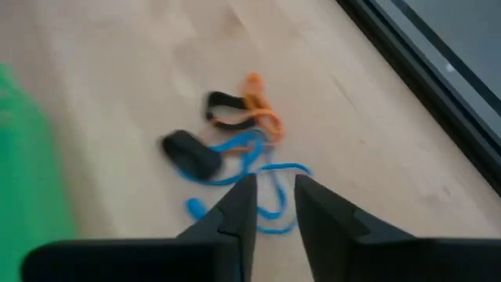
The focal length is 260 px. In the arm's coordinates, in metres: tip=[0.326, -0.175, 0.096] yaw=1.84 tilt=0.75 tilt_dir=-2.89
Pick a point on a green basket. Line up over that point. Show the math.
Green basket: at (23, 149)
Going straight down, the gripper lands at: (262, 212)
Offset right in the picture ≈ -0.161 m
Offset up in the picture ≈ 0.033 m
Picture right, in the arm's axes = (cos(yaw), sin(yaw)) = (cos(1.84), sin(1.84)) = (-0.266, 0.964)
Picture up, in the arm's axes = (-sin(yaw), cos(yaw)) = (-0.964, -0.266)
Move = offset right × picture right + offset up × picture up = -0.161 × (-0.266, 0.964) + 0.033 × (-0.964, -0.266) = (0.011, -0.164) m
New position = tip + move = (0.326, -0.175) + (0.011, -0.164) = (0.337, -0.339) m
Distance to move = √(0.011² + (-0.164)²) = 0.164 m
Already lined up (within 0.02 m)? 0.164 ≥ 0.02, so no
